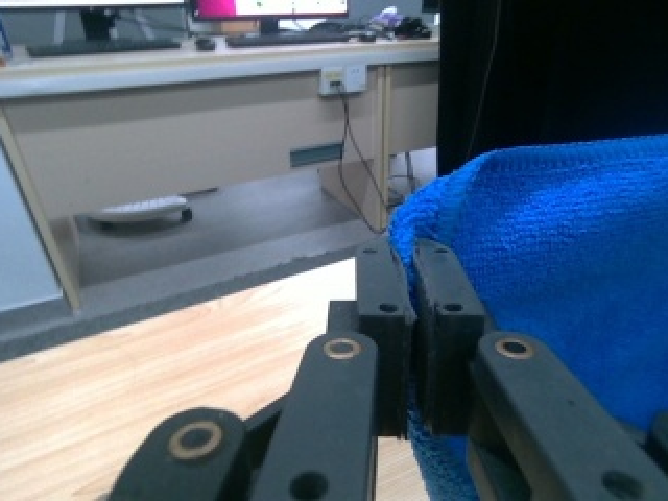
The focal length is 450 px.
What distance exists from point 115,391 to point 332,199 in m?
1.832

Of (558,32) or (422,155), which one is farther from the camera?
(422,155)

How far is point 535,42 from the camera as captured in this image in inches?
54.74

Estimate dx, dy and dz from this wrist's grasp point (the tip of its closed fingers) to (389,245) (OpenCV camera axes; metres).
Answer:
(-0.001, -0.009, 0.003)

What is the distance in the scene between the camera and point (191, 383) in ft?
1.356

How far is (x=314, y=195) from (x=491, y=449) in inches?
85.80

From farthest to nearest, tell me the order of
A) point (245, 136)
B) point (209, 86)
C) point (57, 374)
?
point (245, 136) → point (209, 86) → point (57, 374)

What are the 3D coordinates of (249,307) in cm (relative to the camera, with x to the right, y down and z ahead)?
(-9.3, 6.3, 50.6)

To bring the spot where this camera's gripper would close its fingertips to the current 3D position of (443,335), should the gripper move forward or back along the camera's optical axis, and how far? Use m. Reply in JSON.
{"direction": "back", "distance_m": 0.037}

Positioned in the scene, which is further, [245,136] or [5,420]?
[245,136]

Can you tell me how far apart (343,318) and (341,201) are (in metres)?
2.081

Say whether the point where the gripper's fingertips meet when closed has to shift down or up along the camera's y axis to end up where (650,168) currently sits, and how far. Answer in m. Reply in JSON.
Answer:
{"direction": "up", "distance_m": 0.031}

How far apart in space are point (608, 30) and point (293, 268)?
123.4 cm

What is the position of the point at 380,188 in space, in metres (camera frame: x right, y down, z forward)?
(0.194, -0.253, 1.854)

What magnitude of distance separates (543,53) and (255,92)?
93.0cm

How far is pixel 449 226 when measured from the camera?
12.0 cm

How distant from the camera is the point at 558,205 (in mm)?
123

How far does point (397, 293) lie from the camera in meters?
0.087

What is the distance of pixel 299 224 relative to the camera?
1.963 meters

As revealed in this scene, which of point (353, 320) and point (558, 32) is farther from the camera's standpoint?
point (558, 32)

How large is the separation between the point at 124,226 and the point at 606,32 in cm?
190.2

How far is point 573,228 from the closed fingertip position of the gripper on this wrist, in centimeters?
5.5

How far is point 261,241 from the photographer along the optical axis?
1847mm

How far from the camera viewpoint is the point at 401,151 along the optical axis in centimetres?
183.3

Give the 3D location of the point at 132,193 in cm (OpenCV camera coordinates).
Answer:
(-62.2, -17.8, 143.0)

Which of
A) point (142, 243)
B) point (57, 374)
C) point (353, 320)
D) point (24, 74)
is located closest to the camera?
point (353, 320)

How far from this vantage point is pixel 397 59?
1.618 meters
